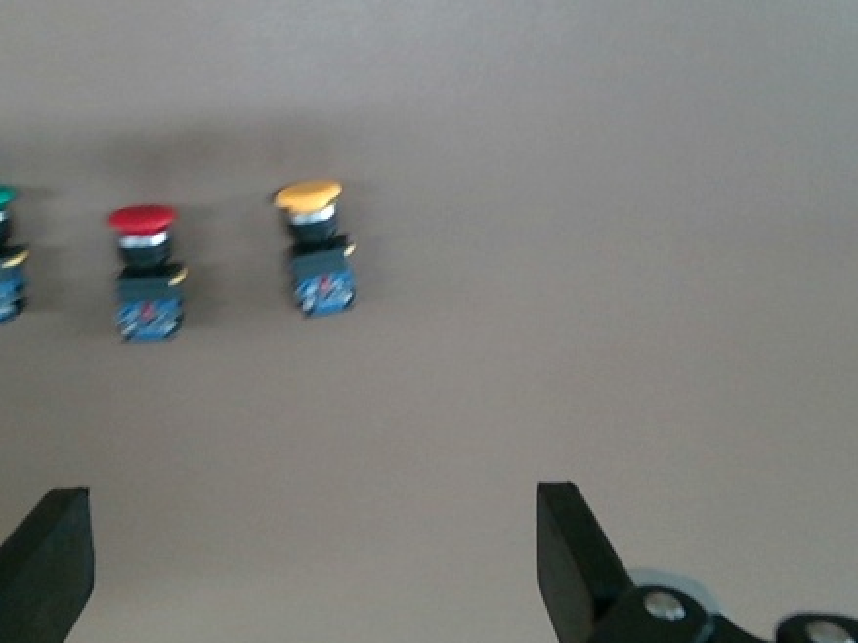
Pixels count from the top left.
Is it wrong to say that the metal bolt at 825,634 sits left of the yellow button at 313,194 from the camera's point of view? yes
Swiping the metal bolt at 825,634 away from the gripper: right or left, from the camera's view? right
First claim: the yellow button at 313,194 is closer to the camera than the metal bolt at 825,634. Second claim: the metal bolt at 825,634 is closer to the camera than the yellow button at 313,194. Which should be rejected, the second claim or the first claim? the first claim
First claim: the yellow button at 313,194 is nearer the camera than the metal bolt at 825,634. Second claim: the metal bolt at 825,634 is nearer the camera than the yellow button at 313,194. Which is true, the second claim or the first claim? the second claim
